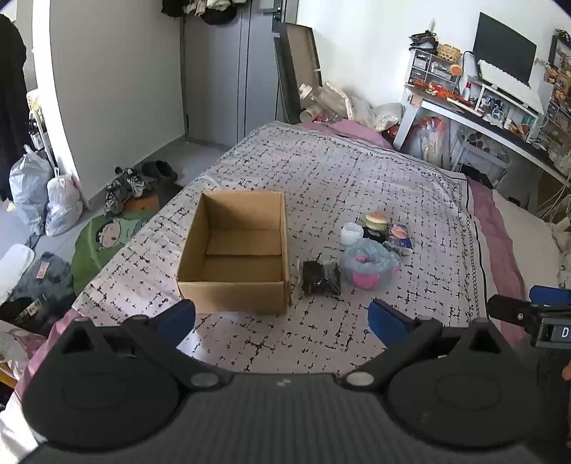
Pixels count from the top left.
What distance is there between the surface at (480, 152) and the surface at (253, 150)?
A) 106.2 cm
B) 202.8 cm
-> A)
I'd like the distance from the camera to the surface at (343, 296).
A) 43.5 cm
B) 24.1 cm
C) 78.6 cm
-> A)
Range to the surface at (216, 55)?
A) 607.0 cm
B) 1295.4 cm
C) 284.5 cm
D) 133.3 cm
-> D)
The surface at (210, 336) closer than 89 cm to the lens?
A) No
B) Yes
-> B)
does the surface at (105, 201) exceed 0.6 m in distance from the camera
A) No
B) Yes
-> B)
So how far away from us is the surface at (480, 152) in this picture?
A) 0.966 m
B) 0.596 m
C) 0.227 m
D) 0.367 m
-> A)
